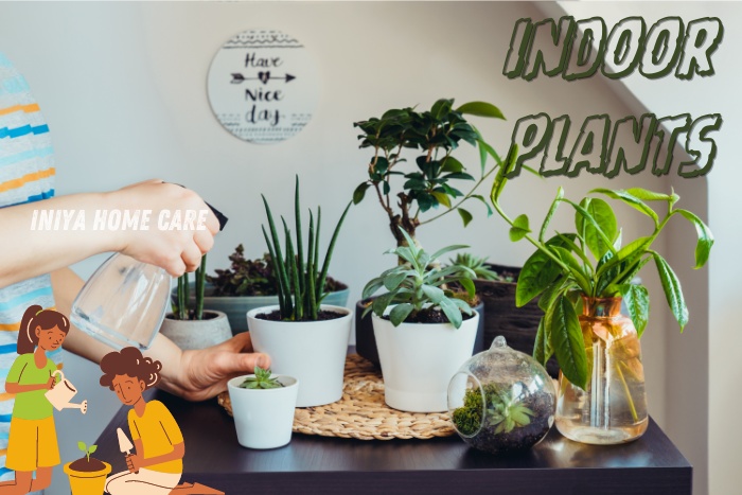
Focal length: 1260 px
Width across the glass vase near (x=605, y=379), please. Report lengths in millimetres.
100 millimetres
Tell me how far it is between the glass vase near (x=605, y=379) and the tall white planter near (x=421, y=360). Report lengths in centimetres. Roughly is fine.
23 centimetres
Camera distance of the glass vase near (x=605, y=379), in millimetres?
1498 millimetres
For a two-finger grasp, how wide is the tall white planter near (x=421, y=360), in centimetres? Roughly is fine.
15 centimetres
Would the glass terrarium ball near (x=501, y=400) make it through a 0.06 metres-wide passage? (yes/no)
No
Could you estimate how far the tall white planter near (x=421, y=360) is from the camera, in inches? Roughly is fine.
62 inches
